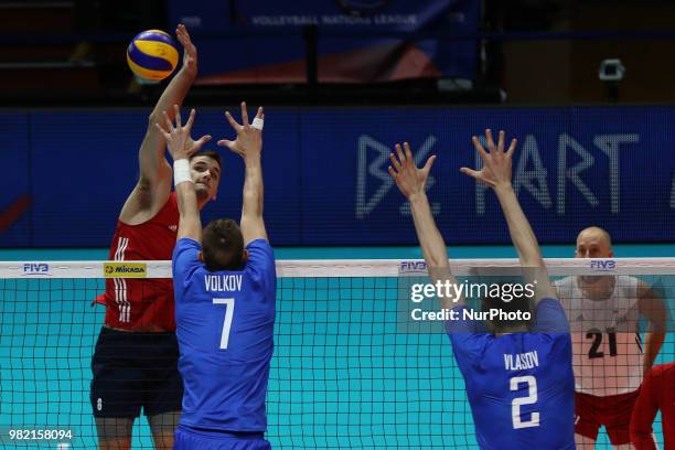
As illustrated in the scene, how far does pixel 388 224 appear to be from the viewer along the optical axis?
3691cm

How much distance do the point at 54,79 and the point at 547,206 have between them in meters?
11.8

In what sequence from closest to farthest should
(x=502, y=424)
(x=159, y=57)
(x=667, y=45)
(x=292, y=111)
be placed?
(x=502, y=424) < (x=159, y=57) < (x=292, y=111) < (x=667, y=45)

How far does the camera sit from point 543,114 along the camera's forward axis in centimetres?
3637

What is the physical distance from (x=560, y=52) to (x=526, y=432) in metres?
38.4

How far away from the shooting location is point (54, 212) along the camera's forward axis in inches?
1474

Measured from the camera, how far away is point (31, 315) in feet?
88.7

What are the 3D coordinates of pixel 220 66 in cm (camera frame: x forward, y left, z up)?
(4072, 204, 275)

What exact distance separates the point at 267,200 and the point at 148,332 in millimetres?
22003

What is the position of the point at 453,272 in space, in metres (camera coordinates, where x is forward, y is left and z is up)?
(14.31, -0.71, -0.29)

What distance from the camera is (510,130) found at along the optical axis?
3634cm

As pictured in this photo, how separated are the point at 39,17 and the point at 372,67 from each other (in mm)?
8633

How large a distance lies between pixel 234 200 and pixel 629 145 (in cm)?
625

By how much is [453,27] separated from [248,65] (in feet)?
11.9

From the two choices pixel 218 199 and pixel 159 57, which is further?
pixel 218 199

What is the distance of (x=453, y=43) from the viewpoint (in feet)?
131

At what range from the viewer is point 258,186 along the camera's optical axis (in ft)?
44.0

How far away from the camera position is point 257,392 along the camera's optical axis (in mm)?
11992

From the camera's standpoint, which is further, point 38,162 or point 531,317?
point 38,162

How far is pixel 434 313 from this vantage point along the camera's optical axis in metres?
15.2

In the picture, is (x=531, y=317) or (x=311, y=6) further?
(x=311, y=6)

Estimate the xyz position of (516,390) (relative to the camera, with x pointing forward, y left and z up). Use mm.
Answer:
(10992, -840, -778)

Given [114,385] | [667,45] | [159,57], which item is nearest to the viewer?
[114,385]
